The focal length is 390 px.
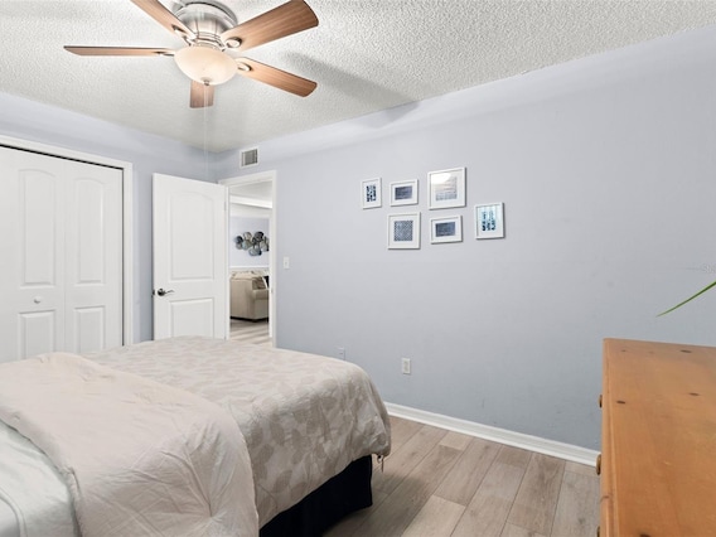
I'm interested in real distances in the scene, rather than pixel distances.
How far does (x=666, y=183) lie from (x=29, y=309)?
413 cm

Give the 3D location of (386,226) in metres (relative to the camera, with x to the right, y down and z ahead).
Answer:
(0.22, -0.33, 3.02)

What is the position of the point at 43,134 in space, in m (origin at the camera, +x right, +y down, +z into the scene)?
(-2.36, -1.01, 2.83)

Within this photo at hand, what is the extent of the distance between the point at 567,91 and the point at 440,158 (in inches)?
32.6

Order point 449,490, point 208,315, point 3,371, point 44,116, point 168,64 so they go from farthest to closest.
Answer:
1. point 208,315
2. point 44,116
3. point 168,64
4. point 449,490
5. point 3,371

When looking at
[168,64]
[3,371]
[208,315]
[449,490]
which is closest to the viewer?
[3,371]

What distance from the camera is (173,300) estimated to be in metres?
3.53

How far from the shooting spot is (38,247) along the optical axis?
278 centimetres

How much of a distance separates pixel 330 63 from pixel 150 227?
2274mm

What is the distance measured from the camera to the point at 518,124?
2.50 metres

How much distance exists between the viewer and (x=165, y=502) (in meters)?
0.93

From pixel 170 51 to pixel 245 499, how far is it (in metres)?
1.86

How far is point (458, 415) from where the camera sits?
2.72 m

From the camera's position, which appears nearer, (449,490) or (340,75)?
(449,490)

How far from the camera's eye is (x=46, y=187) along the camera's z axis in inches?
111

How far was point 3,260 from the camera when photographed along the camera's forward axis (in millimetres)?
2614

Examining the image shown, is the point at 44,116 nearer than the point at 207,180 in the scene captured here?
Yes

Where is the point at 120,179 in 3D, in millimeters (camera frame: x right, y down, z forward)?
(-2063, -770, 3293)

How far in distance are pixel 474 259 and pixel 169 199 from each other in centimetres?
272

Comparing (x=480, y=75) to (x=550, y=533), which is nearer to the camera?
(x=550, y=533)

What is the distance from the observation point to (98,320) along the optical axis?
10.3ft

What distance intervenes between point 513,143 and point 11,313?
143 inches

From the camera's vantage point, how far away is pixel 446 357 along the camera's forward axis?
276cm
